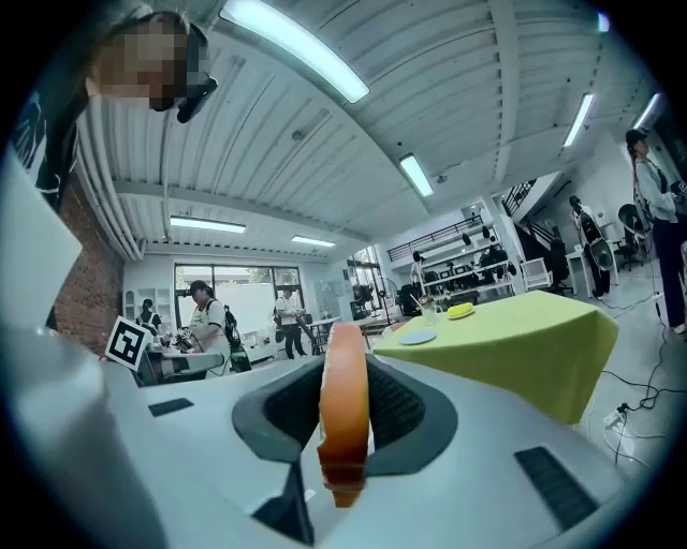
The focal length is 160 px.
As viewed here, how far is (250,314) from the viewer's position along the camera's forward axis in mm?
3878

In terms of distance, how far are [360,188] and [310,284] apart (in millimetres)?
3224

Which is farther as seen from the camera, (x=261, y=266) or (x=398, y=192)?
(x=261, y=266)

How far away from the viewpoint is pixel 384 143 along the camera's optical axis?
5.950ft

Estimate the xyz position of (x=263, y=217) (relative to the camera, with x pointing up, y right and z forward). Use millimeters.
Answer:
(1031, -1449, 2568)

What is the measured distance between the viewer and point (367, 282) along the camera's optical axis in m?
6.148

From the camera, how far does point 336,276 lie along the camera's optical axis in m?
5.723

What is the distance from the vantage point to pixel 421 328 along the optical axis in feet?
2.471

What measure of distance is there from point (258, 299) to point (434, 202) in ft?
17.404

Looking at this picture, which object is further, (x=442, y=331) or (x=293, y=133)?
(x=293, y=133)

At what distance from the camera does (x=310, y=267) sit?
5.240m

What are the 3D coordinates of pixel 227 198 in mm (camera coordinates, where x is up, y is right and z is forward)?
(1202, -1858, 2053)

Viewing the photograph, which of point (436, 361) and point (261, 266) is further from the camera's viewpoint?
point (261, 266)

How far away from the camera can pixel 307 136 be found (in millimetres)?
1523

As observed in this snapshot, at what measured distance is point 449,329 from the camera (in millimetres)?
596

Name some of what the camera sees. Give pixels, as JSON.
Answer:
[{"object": "bread", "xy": [346, 409]}, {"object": "green counter", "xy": [537, 334]}]

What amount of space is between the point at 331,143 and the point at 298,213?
1631 millimetres

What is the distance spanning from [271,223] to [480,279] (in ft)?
14.768
